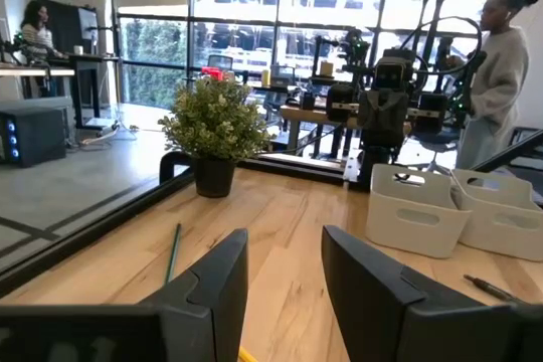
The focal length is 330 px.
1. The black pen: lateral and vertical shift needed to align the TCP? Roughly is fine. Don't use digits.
Twenty-nine centimetres right; twenty-one centimetres down.
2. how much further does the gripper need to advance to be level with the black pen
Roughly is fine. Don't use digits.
Twenty-five centimetres.
